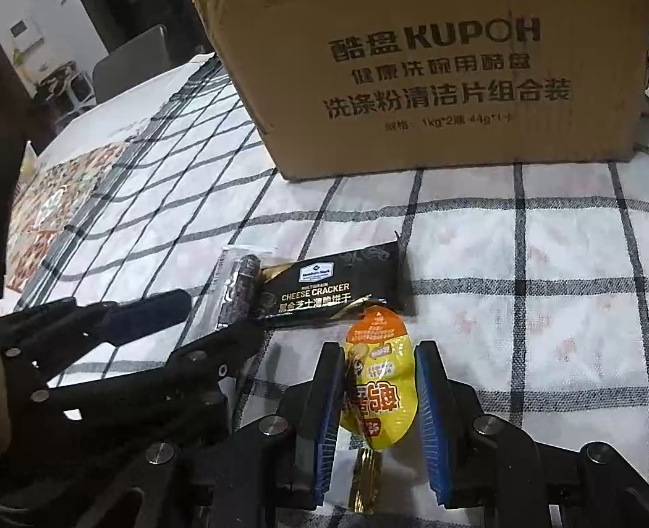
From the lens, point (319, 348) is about 0.177 meters away.
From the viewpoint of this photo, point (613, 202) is 0.160 meters away.
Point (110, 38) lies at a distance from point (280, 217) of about 2.110 meters.
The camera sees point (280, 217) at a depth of 0.247 meters.
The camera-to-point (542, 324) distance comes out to 0.142 meters.
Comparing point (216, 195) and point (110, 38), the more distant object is point (110, 38).
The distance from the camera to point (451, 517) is 0.111 meters.
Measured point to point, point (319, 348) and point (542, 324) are 0.102 meters apart.
